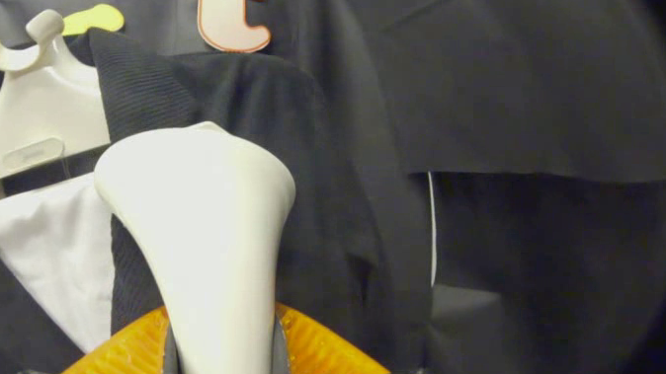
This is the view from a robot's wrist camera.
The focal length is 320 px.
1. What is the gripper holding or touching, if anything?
It seems to be holding a smooth white object with a wide, rounded head, between its orange fingers.
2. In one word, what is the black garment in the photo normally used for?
Wearing
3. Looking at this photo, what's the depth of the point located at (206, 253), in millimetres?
104 millimetres.
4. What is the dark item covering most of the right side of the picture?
It is a piece of smooth black fabric that looks like part of a garment.
